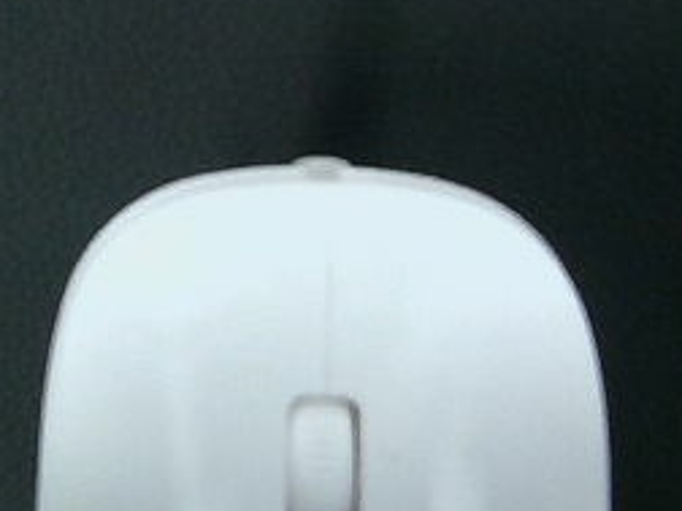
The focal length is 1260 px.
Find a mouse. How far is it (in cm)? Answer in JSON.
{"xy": [323, 509], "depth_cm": 13.2}
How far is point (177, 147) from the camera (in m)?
0.168
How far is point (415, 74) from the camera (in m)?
0.165
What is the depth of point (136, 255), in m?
0.133
